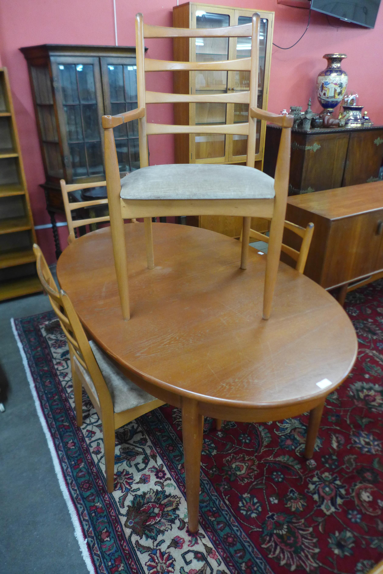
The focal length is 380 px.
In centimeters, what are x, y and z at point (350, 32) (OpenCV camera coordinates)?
(166, -264, 395)

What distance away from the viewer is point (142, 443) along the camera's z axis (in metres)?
1.48

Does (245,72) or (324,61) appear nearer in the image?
(245,72)

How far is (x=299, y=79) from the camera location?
3773 mm

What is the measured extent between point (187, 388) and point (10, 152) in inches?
88.7

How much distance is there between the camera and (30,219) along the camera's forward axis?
8.10 ft

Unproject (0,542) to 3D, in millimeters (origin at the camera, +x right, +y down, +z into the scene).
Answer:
(-582, 779, 1157)

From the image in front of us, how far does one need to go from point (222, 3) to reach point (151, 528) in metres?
3.57

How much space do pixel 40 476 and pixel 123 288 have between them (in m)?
0.81

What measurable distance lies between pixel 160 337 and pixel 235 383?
0.26 metres

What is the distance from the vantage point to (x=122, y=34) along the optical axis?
2746 millimetres

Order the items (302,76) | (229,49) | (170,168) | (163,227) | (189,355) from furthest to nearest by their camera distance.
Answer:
(302,76) → (229,49) → (163,227) → (170,168) → (189,355)

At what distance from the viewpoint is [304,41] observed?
3660 millimetres

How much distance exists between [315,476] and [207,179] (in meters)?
1.08

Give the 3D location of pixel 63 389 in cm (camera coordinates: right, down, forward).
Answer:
(-60, 48, 177)

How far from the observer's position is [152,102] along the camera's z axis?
1.41 m

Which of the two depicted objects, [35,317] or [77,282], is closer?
[77,282]

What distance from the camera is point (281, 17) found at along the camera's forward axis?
11.2 feet

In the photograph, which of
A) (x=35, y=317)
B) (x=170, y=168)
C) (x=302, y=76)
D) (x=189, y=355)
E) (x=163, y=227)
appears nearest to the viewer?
(x=189, y=355)

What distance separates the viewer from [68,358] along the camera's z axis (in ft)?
6.49

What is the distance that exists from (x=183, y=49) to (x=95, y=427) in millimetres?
2670

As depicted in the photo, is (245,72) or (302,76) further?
(302,76)

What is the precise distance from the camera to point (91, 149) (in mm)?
2562
